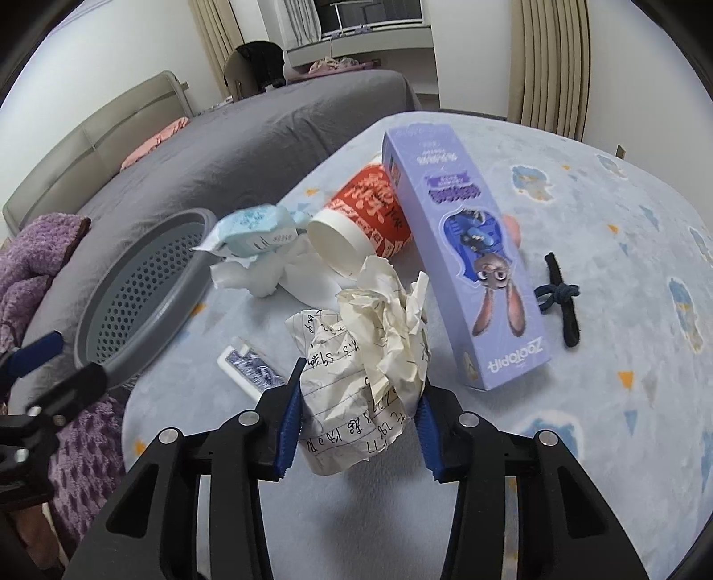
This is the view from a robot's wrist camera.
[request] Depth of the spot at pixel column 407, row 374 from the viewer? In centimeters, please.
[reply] Approx. 9.6 centimetres
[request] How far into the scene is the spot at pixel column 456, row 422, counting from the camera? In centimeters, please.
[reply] Approx. 7.4 centimetres
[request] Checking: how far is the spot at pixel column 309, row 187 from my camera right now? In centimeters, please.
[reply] Approx. 30.0 centimetres
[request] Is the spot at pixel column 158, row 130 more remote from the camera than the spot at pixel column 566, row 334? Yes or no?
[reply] Yes
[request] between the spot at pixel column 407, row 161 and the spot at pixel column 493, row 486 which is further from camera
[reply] The spot at pixel column 407, row 161
